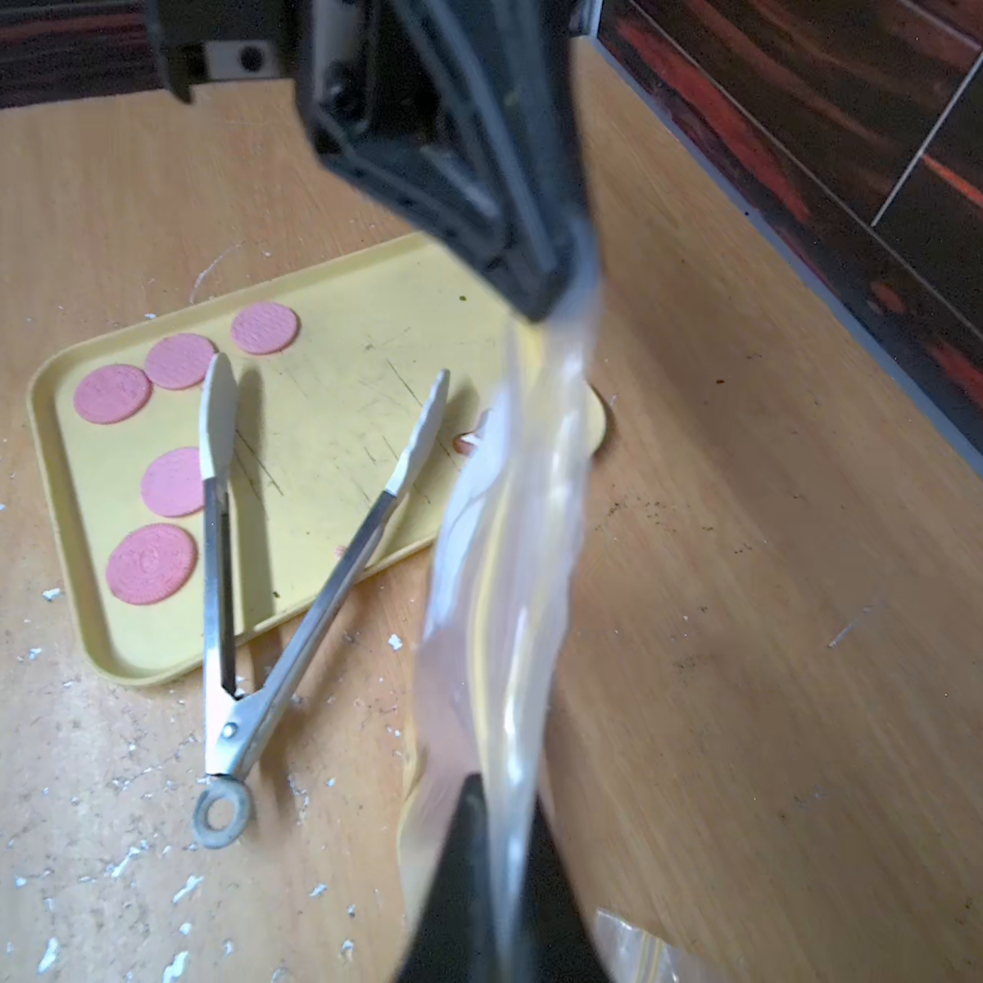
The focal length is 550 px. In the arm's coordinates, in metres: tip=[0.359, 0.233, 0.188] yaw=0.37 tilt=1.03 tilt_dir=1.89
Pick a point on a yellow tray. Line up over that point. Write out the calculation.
Yellow tray: pixel (400, 315)
Where the gripper would land: (449, 837)
Gap right in the image ≈ -0.049 m
Gap up in the image ≈ 0.298 m
Image right, in the arm's axes = (cos(yaw), sin(yaw)) = (cos(0.37), sin(0.37)) = (0.932, 0.362)
Image up, in the arm's axes = (-sin(yaw), cos(yaw)) = (-0.362, 0.932)
Move = gap right × image right + gap up × image up = -0.049 × (0.932, 0.362) + 0.298 × (-0.362, 0.932) = (-0.154, 0.260) m
Target = tip + move = (0.359, 0.233) + (-0.154, 0.260) = (0.205, 0.493) m
Length of the move = √((-0.154)² + 0.260²) = 0.302 m
Lined up to begin with (within 0.02 m)? 0.302 ≥ 0.02, so no
